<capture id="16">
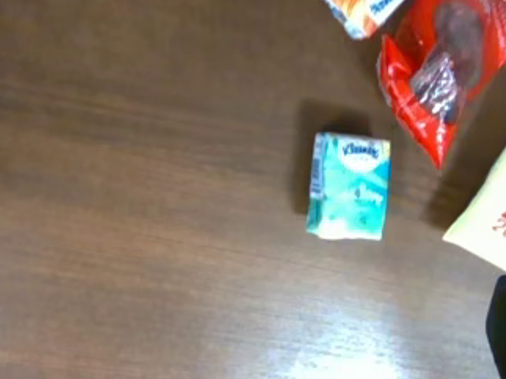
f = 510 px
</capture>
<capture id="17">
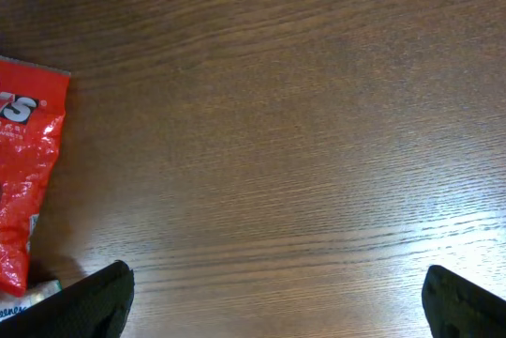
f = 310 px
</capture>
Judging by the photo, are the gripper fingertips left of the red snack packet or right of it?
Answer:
Right.
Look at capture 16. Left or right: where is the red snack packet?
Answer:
Right.
